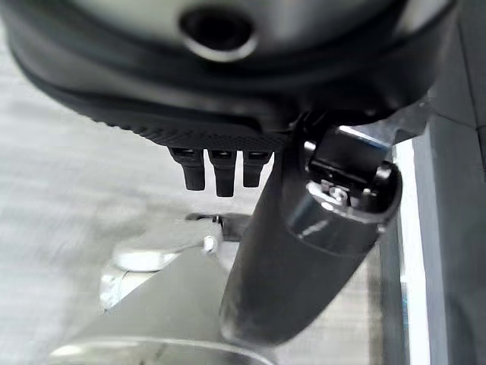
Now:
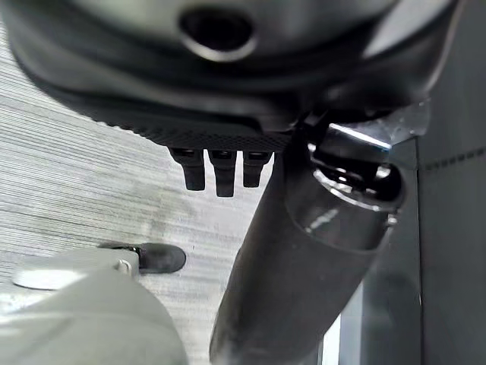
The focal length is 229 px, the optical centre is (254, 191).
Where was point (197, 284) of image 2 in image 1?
hidden
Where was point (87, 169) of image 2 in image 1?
hidden
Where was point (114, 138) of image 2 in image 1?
hidden
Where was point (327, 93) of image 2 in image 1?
on the gripper
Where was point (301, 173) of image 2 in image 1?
on the gripper
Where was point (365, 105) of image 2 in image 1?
on the gripper
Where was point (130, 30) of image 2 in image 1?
on the gripper
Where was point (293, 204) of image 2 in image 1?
on the gripper
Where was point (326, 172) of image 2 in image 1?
on the gripper
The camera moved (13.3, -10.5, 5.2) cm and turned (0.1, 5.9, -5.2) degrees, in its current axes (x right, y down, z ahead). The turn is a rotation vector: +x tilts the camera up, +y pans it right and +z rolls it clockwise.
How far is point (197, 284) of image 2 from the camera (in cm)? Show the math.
Match in image 1: hidden, so can't triangulate
Estimated depth ≈ 59.3 cm
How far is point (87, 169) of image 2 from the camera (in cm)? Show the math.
Match in image 1: hidden, so can't triangulate
Estimated depth ≈ 53.8 cm
